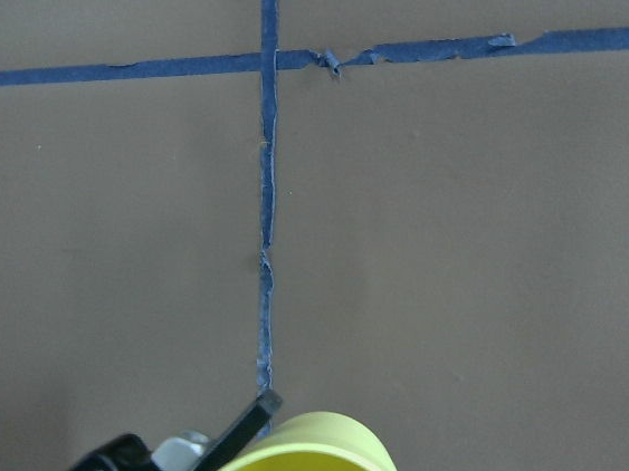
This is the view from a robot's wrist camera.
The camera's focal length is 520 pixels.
Between point (521, 101) and point (51, 57), what's the distance, in millimetres?
Roughly 285 millimeters.

Is the gap between the camera and point (22, 458) smaller than 300 millimeters? Reply YES or NO.
NO.

Work out how far point (521, 101) is from the camera's viewpoint. Measure in millimetres.
Roughly 247 millimeters.

